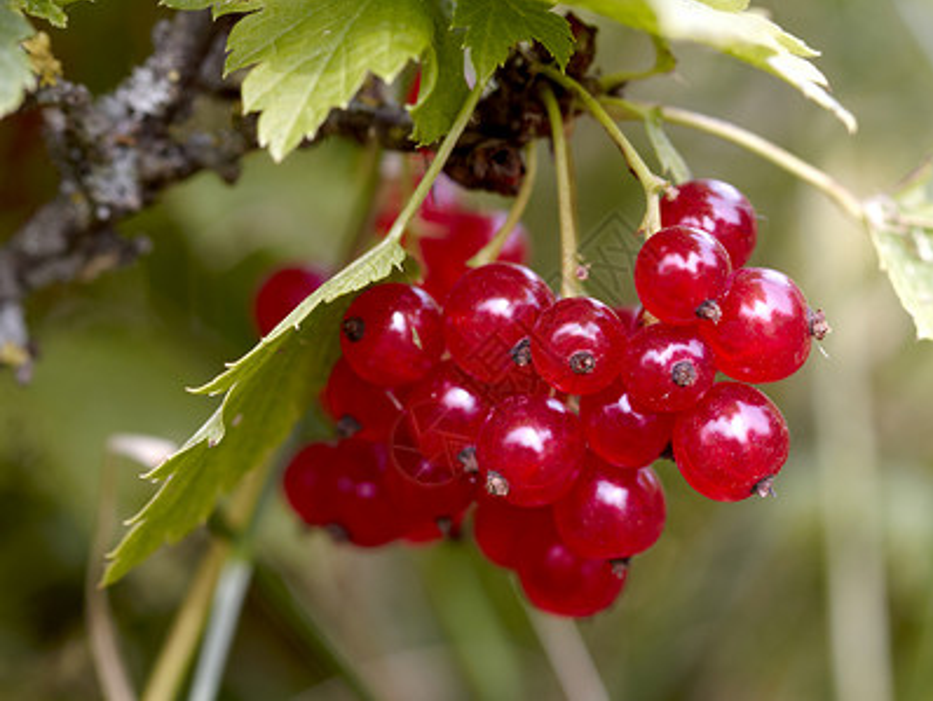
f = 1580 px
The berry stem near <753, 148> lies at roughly 0.135 meters from the camera.
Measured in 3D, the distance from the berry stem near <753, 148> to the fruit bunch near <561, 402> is 0.031 meters.
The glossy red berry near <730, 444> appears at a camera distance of 0.114 meters.
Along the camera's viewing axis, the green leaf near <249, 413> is 0.127 meters out.
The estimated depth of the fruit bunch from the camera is 0.120 meters.
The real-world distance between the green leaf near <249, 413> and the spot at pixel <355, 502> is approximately 0.013 meters.
